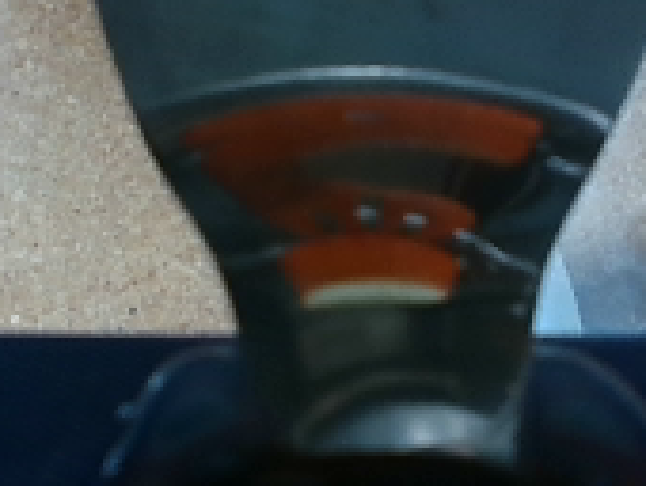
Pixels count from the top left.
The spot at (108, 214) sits 25.9 centimetres from the camera.
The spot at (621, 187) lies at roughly 27.0 centimetres from the camera.
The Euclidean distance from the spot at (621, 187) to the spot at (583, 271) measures 2.1 centimetres.
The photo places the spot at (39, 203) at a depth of 25.7 centimetres.
